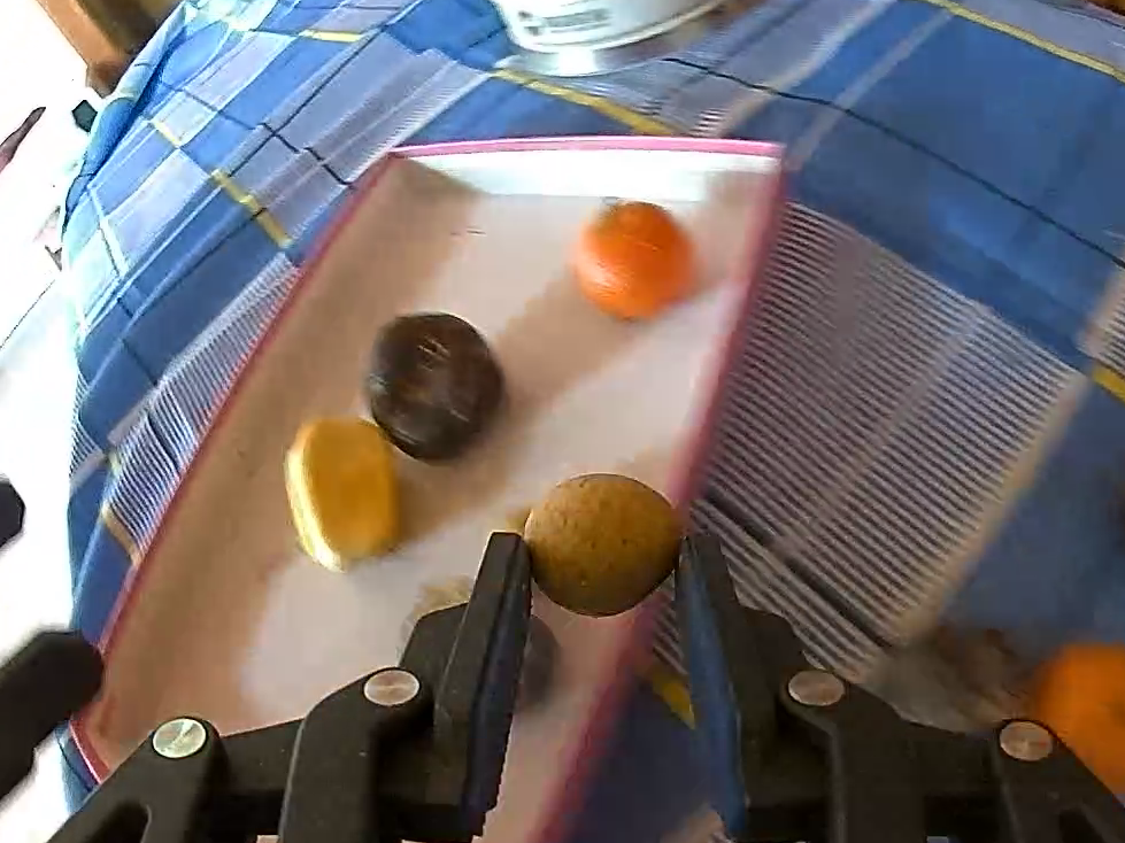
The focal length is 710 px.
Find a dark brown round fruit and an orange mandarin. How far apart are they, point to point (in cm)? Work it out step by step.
Dark brown round fruit: at (432, 384), depth: about 22.2 cm
Orange mandarin: at (633, 258), depth: about 21.9 cm
Offset across the image: about 7.5 cm
Depth offset = 22.2 - 21.9 = 0.3 cm
Total distance = sqrt(offset across the image^2 + depth offset^2) = sqrt(7.5^2 + 0.3^2) = 7.5 cm
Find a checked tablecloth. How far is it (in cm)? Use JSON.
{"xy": [1017, 159], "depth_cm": 23.0}
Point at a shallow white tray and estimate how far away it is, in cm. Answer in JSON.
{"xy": [488, 170], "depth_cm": 29.7}
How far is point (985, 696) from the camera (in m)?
0.124
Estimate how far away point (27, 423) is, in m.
1.489
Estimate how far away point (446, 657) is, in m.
0.085
